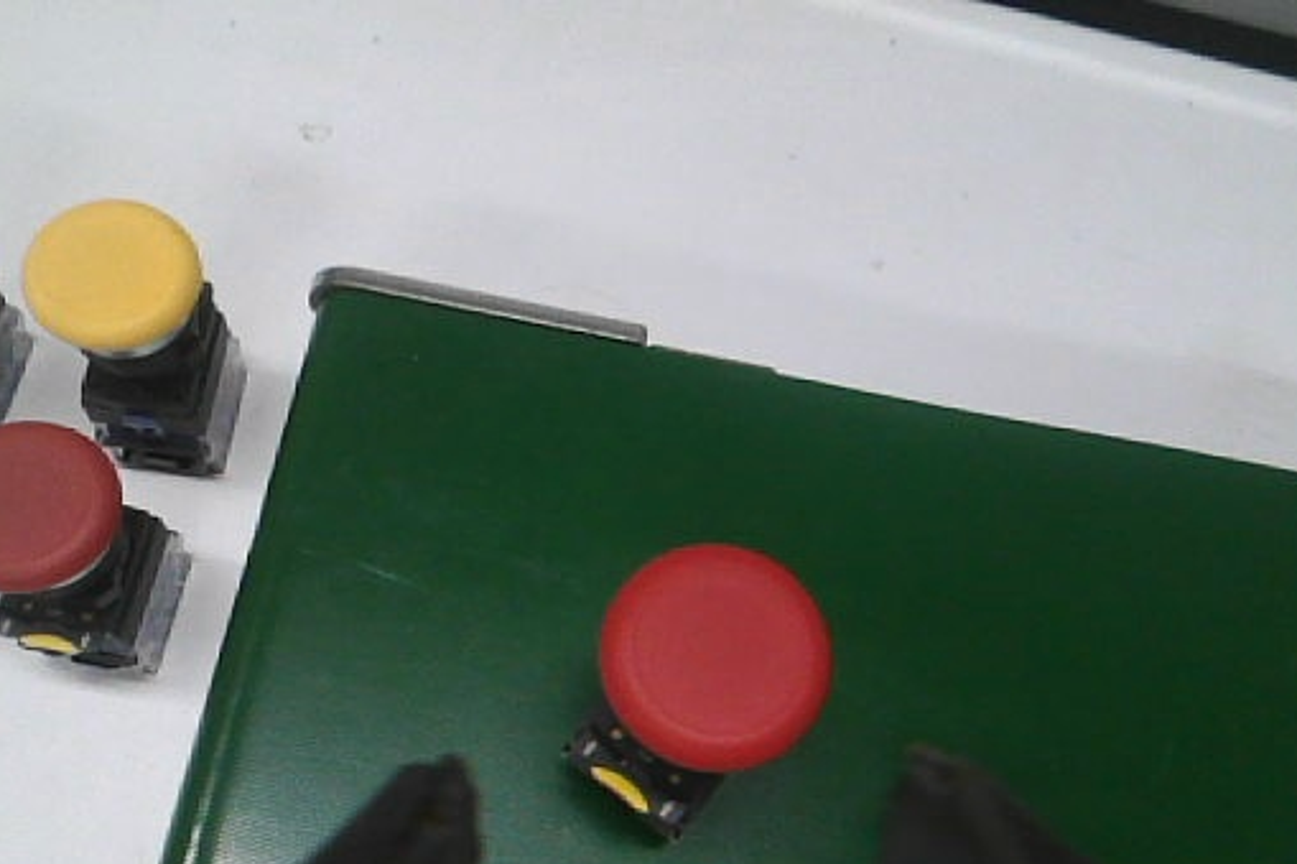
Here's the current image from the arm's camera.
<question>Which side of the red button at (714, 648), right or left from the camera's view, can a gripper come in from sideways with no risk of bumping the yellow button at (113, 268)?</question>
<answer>right</answer>
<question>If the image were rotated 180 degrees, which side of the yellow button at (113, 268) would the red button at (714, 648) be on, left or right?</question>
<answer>left</answer>
